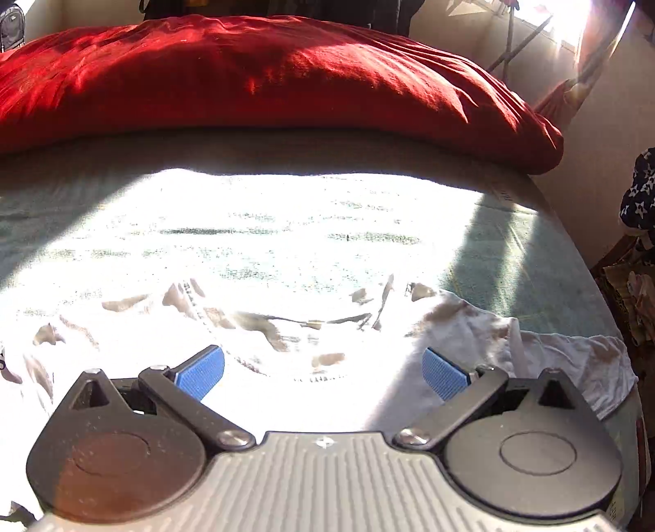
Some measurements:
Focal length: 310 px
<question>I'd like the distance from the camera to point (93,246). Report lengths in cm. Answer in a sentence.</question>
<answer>The estimated depth of point (93,246) from the camera is 23.2 centimetres.</answer>
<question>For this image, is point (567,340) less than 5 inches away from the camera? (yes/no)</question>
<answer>No</answer>
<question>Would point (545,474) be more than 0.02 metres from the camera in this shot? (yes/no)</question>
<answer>Yes</answer>
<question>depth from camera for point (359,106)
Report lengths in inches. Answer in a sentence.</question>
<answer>In camera coordinates, point (359,106) has a depth of 15.6 inches.</answer>
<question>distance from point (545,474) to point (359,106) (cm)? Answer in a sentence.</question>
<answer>A straight line from point (545,474) to point (359,106) would be 45.9 centimetres long.</answer>
